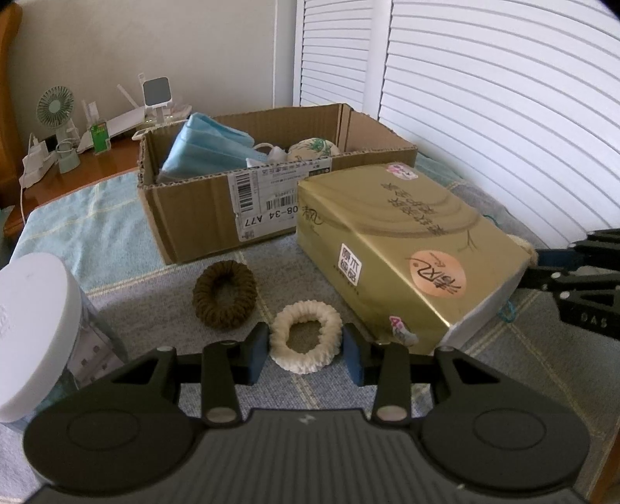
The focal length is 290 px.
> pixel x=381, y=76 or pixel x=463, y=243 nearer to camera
Pixel x=463, y=243
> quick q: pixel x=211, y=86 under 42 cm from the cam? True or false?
False
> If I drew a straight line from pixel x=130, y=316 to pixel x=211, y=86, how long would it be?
81.5 cm
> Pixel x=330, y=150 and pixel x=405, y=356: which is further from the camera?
Pixel x=330, y=150
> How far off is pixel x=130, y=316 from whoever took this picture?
16.7 cm
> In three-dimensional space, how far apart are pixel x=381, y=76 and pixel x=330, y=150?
28.9 cm
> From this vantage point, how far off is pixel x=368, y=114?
50.2 cm
